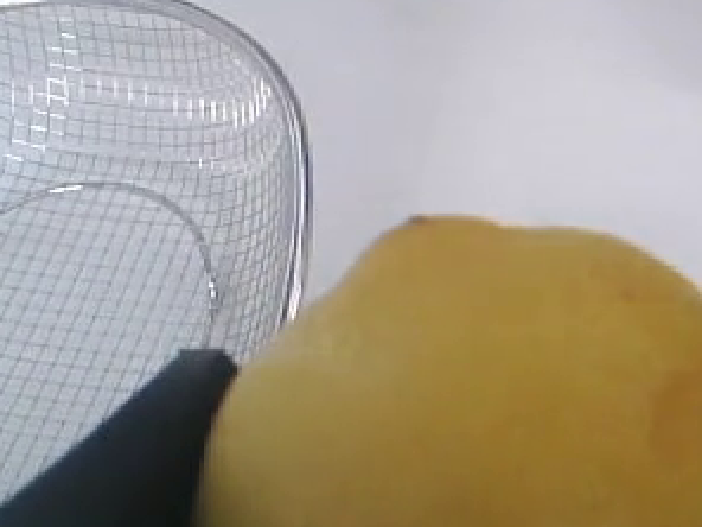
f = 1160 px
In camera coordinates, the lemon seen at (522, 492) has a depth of 9 centimeters.
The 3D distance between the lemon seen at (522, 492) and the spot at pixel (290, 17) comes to 43 centimeters.
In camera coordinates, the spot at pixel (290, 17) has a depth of 50 centimeters.
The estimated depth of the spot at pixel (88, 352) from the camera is 41 centimeters.
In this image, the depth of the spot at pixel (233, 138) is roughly 41 centimeters.
